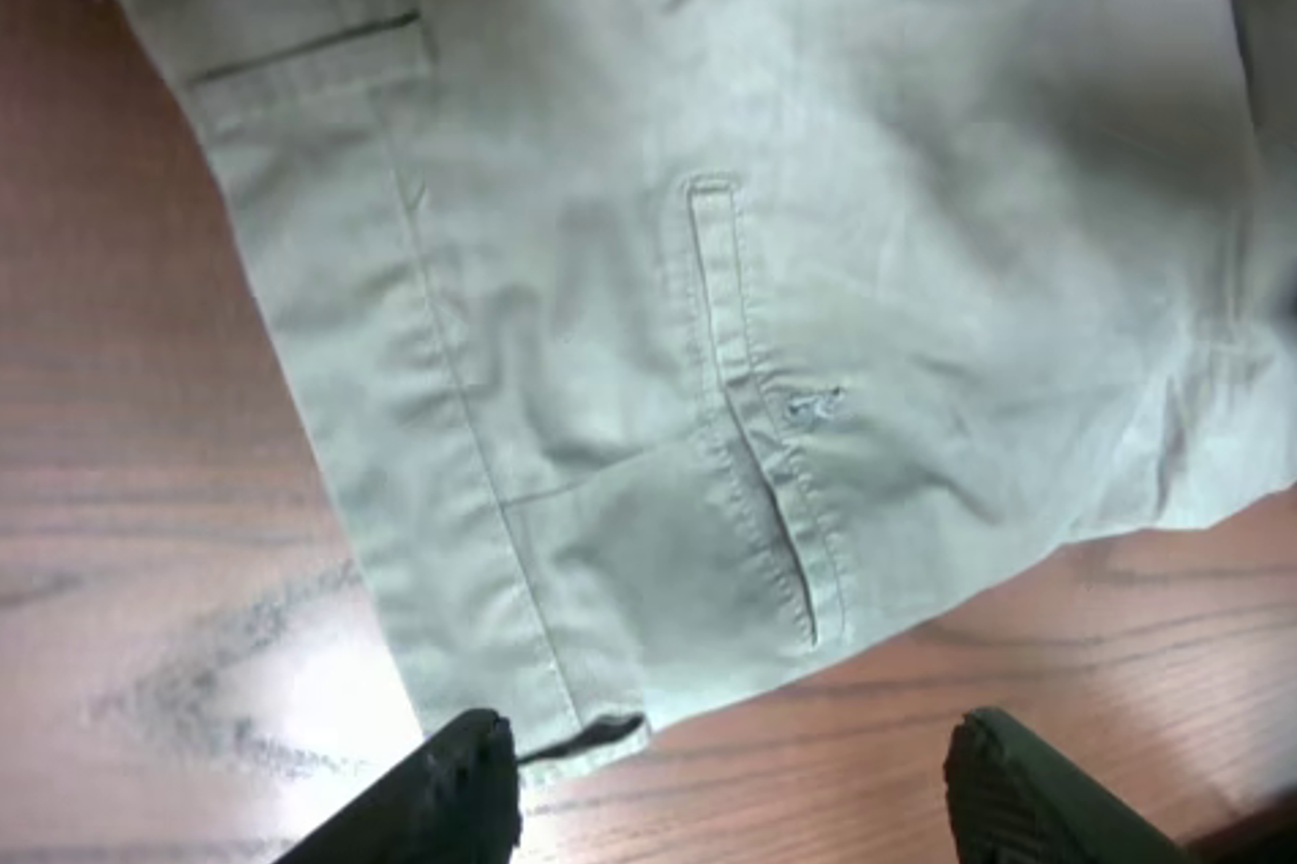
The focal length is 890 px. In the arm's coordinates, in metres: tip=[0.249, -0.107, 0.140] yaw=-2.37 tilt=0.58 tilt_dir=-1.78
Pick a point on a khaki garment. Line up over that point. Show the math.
Khaki garment: at (775, 249)
Where the gripper would land: (452, 496)
Error right in the picture ≈ 0.088 m
Error up in the picture ≈ 0.065 m
Picture right, in the arm's axes = (cos(yaw), sin(yaw)) = (cos(-2.37), sin(-2.37)) = (-0.717, -0.697)
Picture up, in the arm's axes = (-sin(yaw), cos(yaw)) = (0.697, -0.717)
Move = error right * picture right + error up * picture up = 0.088 * (-0.717, -0.697) + 0.065 * (0.697, -0.717) = (-0.018, -0.108) m
Target = tip + move = (0.249, -0.107) + (-0.018, -0.108) = (0.231, -0.215) m
Length of the move = sqrt((-0.018)^2 + (-0.108)^2) = 0.109 m
Lined up before moving (within 0.02 m)? 0.109 >= 0.02, so no
